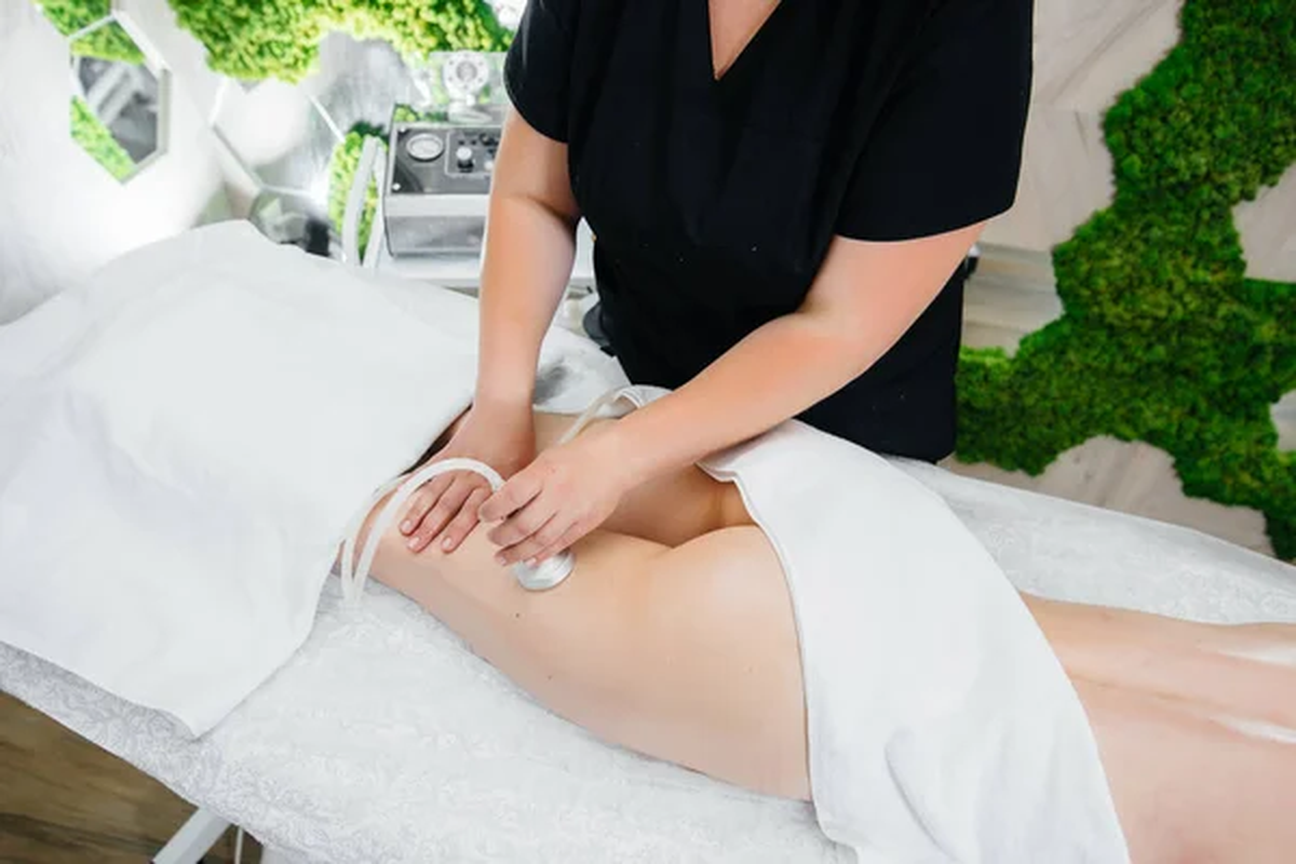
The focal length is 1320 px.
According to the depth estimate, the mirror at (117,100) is 2.55 m from the camera.
